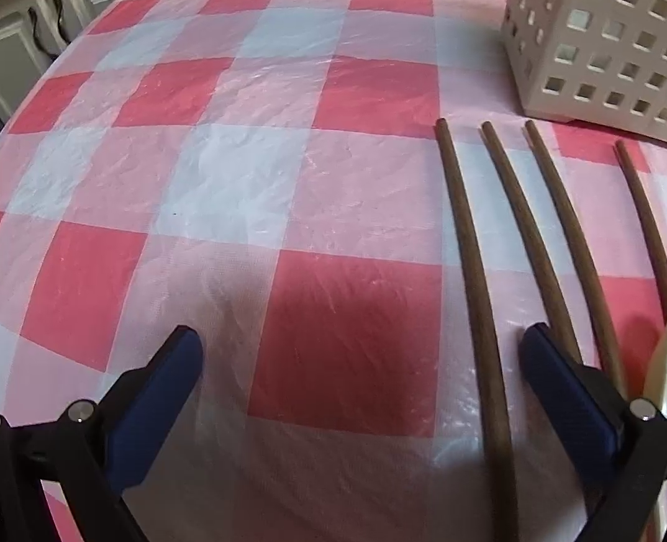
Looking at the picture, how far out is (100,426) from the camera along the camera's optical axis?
2.76 inches

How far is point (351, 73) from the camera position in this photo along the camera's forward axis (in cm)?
17.2

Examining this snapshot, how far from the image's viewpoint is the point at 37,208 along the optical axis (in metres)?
0.152

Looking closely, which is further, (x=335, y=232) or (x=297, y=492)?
(x=335, y=232)

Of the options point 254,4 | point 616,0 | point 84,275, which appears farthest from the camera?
point 254,4

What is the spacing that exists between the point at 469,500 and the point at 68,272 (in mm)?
170

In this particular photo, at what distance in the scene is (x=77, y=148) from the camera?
166mm

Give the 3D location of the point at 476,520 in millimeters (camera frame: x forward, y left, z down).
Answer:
(92, -40, 77)

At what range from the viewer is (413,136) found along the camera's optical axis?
0.152 meters

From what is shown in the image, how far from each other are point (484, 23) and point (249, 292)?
0.215m

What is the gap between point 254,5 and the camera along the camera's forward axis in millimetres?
214

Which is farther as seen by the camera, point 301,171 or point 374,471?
point 301,171

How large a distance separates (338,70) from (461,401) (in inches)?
6.28

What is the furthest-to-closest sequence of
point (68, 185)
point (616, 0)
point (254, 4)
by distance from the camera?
1. point (254, 4)
2. point (68, 185)
3. point (616, 0)

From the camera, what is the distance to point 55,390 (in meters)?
0.115

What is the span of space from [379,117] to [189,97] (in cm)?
9.9

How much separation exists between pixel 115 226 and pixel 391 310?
117 millimetres

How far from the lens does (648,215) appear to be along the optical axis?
0.410 ft

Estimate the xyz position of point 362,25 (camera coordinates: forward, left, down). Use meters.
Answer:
(0.193, -0.015, -0.145)

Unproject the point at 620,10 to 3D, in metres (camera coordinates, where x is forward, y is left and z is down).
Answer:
(0.089, -0.109, -0.096)

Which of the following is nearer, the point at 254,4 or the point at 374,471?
the point at 374,471

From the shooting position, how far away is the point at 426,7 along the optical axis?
0.202m

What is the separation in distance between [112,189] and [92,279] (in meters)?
0.044
